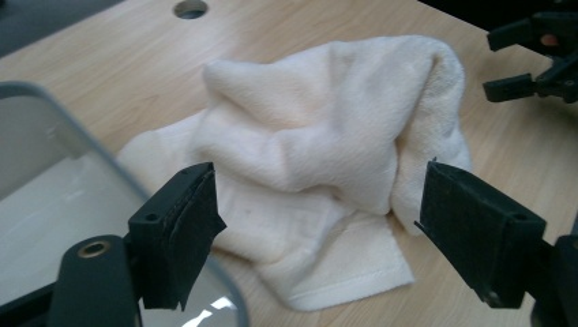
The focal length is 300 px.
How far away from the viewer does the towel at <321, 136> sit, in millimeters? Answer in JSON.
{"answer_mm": 217}
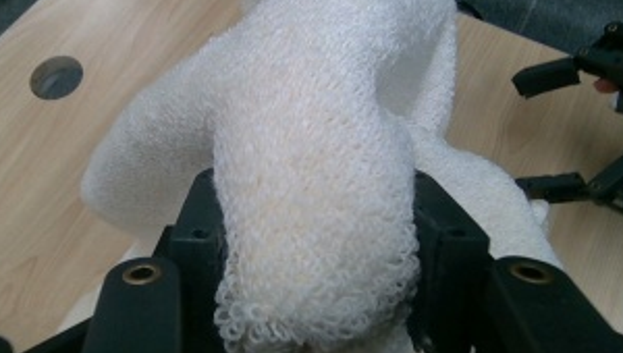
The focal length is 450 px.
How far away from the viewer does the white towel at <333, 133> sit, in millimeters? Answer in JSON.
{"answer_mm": 83}
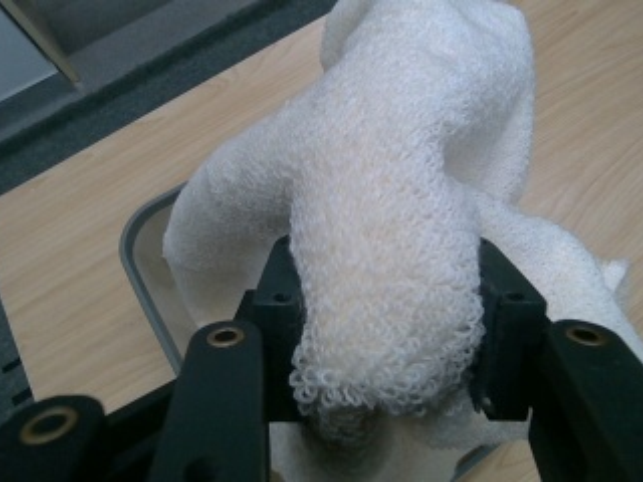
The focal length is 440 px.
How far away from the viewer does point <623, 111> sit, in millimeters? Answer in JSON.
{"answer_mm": 414}
